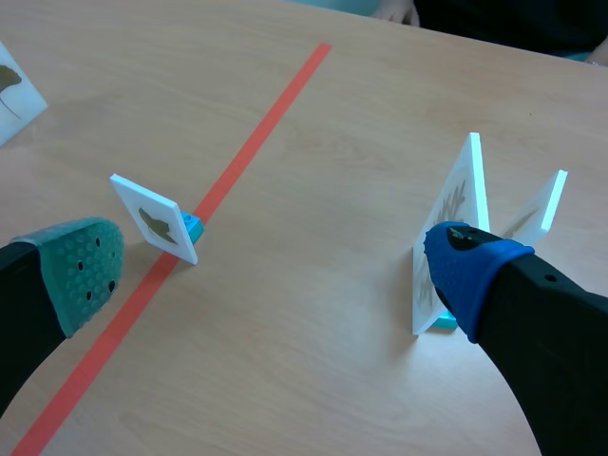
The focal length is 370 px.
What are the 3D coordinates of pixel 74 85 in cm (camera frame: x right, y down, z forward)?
(-33.0, -19.7, 51.5)

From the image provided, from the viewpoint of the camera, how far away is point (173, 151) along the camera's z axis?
1.454ft

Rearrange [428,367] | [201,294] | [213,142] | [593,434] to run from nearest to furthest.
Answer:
[593,434], [428,367], [201,294], [213,142]

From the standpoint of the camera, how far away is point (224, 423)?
28.9 centimetres

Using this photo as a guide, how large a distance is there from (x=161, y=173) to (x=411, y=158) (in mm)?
289

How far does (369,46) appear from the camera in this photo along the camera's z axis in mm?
546

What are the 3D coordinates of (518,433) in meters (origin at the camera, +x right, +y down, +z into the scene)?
(0.159, 0.159, 0.281)

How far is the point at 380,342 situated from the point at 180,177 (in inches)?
11.01

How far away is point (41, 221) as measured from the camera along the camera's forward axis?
394 mm

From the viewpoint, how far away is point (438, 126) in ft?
1.492

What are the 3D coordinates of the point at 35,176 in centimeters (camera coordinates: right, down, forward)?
(-32.1, -5.9, 42.9)

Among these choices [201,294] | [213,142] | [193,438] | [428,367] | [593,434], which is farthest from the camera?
[213,142]

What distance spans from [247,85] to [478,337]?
0.484 m

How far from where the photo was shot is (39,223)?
39.3cm

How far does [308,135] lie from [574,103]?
1.139ft

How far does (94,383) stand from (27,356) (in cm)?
27.4

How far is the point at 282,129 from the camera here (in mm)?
459

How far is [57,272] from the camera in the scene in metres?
0.085

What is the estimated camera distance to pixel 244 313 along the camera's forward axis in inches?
13.24

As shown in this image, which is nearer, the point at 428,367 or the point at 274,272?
the point at 428,367

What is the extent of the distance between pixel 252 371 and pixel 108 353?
0.127 meters

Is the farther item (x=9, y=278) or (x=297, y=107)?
(x=297, y=107)

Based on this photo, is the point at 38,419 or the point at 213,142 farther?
the point at 213,142
